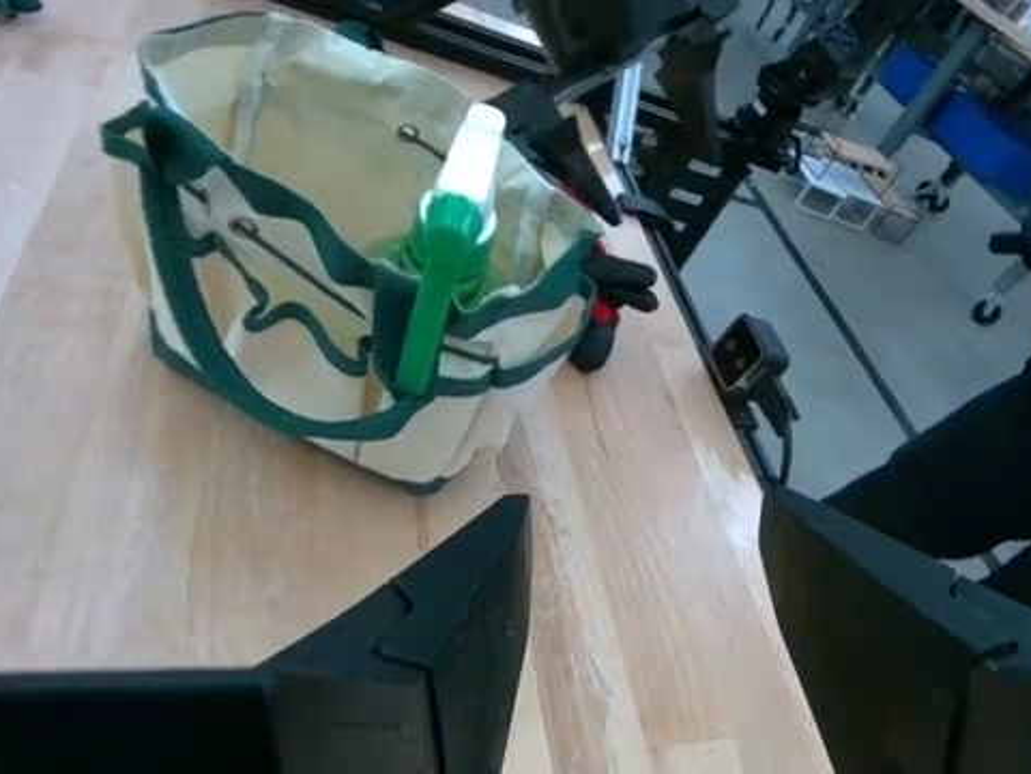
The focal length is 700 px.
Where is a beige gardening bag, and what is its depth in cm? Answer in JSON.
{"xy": [282, 140], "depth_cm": 34.0}
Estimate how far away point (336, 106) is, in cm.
33.1
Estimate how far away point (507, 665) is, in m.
0.087
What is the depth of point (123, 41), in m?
0.497
